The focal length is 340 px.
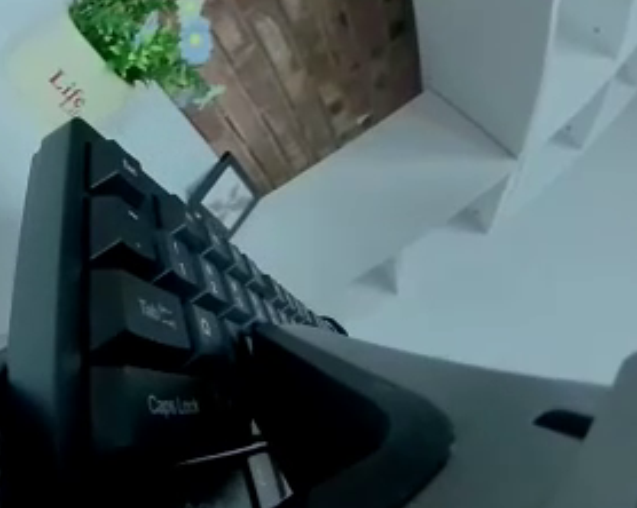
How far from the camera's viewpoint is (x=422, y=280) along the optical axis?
85.8 cm

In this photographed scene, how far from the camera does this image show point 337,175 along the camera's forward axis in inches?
26.73

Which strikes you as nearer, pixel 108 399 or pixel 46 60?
pixel 108 399

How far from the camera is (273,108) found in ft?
2.06

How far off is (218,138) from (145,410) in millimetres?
615

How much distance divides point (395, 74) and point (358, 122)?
0.13m

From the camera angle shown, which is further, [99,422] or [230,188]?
[230,188]

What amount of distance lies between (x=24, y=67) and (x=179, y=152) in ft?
1.04

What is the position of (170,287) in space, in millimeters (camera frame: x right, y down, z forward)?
(-40, 11, 93)

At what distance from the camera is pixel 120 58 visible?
0.685 ft

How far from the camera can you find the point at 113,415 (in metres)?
0.07

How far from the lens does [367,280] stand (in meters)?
0.88

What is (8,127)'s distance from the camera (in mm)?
165

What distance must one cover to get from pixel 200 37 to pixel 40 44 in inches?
5.32

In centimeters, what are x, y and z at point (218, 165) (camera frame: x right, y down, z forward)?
(-15.8, -14.3, 55.0)

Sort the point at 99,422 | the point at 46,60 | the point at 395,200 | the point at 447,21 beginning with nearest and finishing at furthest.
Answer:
the point at 99,422
the point at 46,60
the point at 447,21
the point at 395,200

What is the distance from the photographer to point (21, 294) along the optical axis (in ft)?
0.21

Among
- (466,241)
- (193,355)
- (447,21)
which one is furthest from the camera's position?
(466,241)

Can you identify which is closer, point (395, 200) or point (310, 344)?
point (310, 344)

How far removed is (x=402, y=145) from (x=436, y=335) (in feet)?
1.37

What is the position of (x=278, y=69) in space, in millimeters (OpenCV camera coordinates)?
(-50, -318, 561)

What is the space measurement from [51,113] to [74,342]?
0.25 metres

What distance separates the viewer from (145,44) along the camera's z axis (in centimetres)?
20.8
